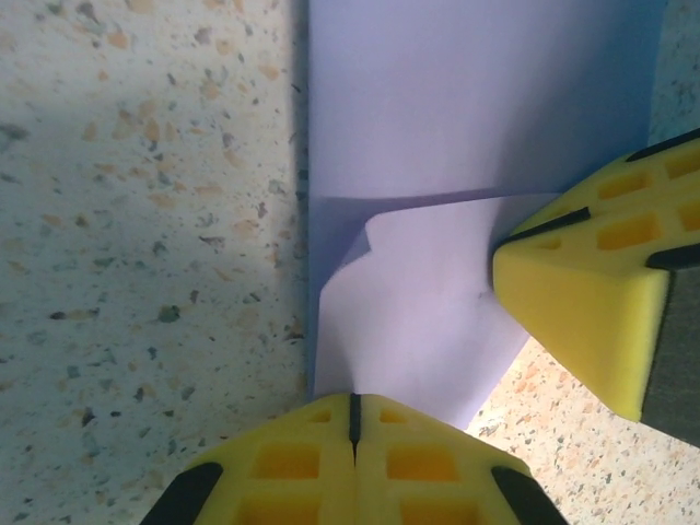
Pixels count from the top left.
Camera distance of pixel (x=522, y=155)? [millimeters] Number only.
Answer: 101
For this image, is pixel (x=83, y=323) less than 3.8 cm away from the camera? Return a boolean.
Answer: False
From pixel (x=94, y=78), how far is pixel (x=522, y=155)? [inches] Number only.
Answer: 3
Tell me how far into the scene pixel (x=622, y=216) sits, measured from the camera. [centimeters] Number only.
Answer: 8
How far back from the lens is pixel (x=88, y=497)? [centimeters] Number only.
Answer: 8
